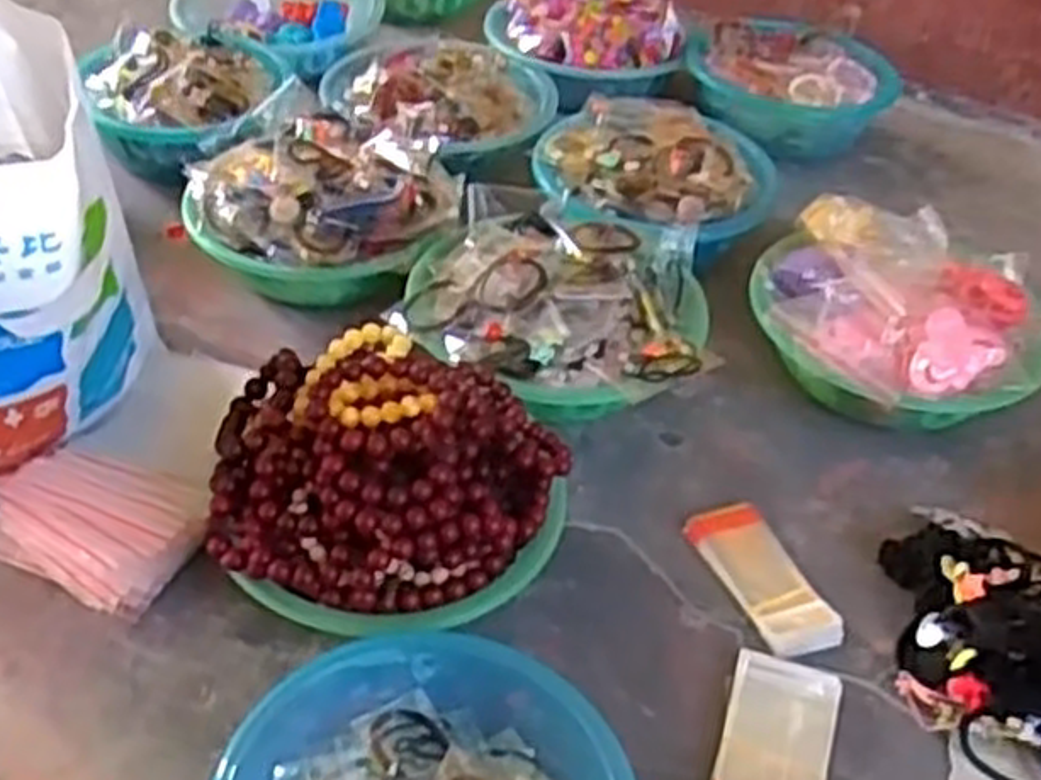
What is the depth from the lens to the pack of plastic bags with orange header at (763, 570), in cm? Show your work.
Edges: (709, 510), (820, 652)
Actual span across the view ≈ 12.7 cm
Span in the image = √((820 − 709)² + (652 − 510)²) = 180 px
Focal length ≈ 1190 px
Depth = focal length × actual span ÷ span in the image = 1190 × 12.7 ÷ 180 = 84.0 cm
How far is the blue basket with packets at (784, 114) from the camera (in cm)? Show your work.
Edges: (686, 42), (899, 97)
Actual span across the view ≈ 24.5 cm
Span in the image = √((899 − 686)² + (97 − 42)²) = 220 px
Depth = focal length × actual span ÷ span in the image = 1190 × 24.5 ÷ 220 = 132.5 cm
